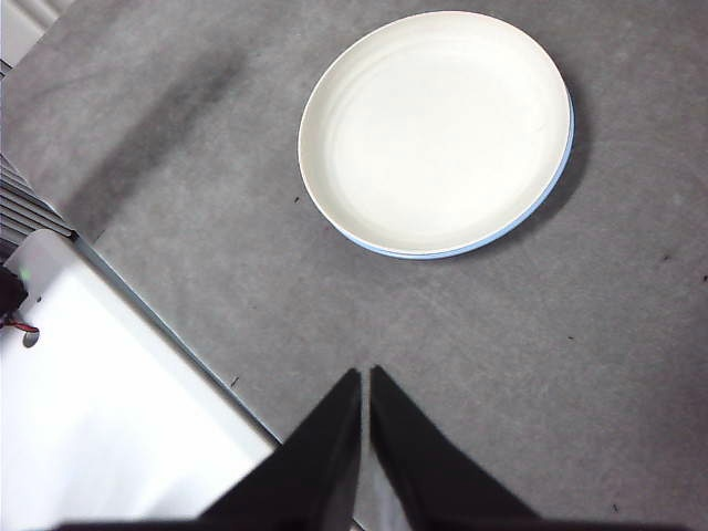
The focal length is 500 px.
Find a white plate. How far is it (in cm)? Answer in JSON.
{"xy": [436, 127], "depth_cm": 40.2}
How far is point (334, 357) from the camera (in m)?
0.366
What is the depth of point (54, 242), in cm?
49.7
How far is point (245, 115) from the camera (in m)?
0.482
